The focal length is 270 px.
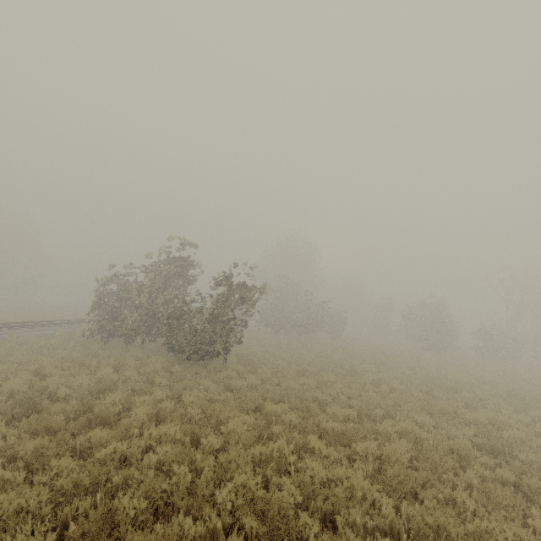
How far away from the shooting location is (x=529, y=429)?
8.97m

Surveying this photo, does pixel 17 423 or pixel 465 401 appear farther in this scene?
pixel 465 401

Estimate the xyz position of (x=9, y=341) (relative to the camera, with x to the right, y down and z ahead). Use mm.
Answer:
(-14047, 3802, 14570)

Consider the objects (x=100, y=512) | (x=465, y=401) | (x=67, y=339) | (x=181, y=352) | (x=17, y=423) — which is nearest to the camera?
(x=100, y=512)

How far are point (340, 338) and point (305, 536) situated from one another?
33756 mm

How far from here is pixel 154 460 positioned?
5.42 m

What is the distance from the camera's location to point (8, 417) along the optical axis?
6.85m

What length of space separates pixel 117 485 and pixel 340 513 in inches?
157

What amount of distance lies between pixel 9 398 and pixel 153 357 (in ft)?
23.0

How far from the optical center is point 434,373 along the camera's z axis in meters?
17.8

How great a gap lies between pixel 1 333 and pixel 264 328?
30.6 m

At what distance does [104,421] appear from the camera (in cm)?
675

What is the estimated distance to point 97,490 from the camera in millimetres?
4918

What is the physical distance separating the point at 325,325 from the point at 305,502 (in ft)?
107

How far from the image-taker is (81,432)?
21.4 feet

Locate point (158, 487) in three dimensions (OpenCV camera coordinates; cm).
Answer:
(-194, 375, 468)

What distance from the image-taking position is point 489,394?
1299cm

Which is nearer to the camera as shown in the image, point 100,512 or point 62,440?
point 100,512

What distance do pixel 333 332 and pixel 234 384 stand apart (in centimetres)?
2707

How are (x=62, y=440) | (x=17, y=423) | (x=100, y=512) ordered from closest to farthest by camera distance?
(x=100, y=512), (x=62, y=440), (x=17, y=423)

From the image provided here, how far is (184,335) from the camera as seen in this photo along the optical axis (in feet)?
48.1
